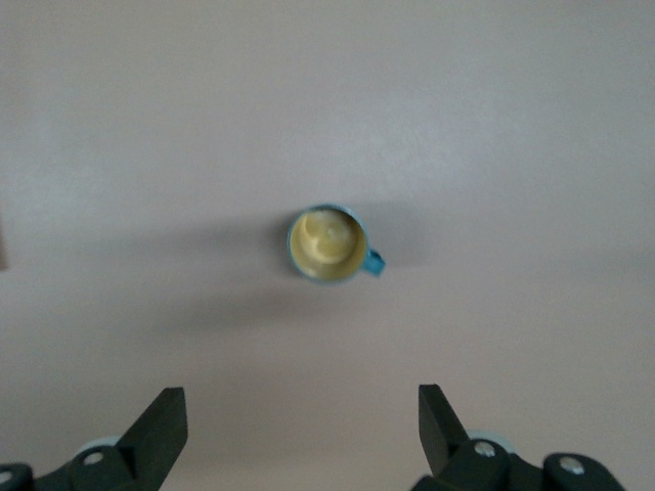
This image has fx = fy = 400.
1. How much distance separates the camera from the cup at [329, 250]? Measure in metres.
0.496
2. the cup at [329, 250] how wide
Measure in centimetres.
9.6
